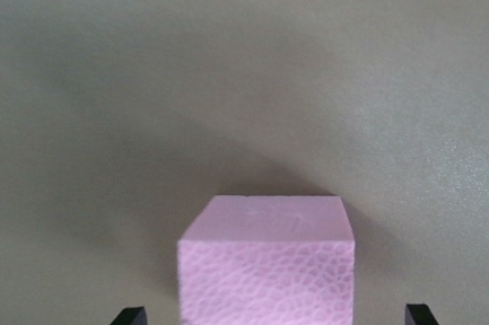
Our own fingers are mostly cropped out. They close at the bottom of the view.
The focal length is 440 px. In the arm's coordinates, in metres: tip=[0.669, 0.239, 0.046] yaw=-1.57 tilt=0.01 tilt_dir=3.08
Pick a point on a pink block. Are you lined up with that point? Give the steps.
Pink block: at (265, 262)
Where the gripper would land: (276, 313)
Offset right in the picture ≈ -0.002 m
Offset up in the picture ≈ 0.025 m
Picture right, in the arm's axes = (cos(yaw), sin(yaw)) = (cos(-1.57), sin(-1.57)) = (0.001, -1.000)
Picture up, in the arm's axes = (-sin(yaw), cos(yaw)) = (1.000, 0.001)
Move = offset right * picture right + offset up * picture up = -0.002 * (0.001, -1.000) + 0.025 * (1.000, 0.001) = (0.025, 0.002) m
Target = tip + move = (0.669, 0.239) + (0.025, 0.002) = (0.694, 0.241) m
Distance to move = sqrt(0.025^2 + 0.002^2) = 0.025 m
Lined up (within 0.02 m)? 0.025 >= 0.02, so no
